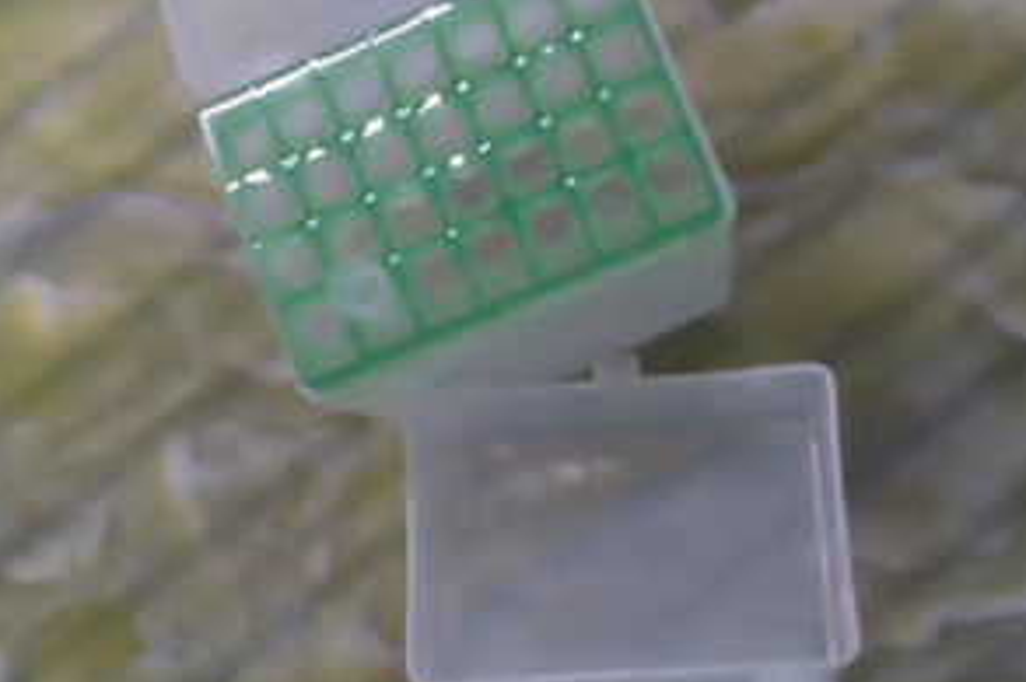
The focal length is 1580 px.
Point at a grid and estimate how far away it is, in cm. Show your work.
Location: (467, 162)
Endpoints: (252, 250), (669, 77)
Apparent span = √((669 - 252)² + (250 - 77)²) = 451 px
Actual span ≈ 12.0 cm
Depth = focal length × actual span / apparent span = 1580 × 12.0 / 451 = 42.0 cm
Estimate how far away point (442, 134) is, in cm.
41.9
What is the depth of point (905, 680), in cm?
55.4
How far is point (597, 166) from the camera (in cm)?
41.4
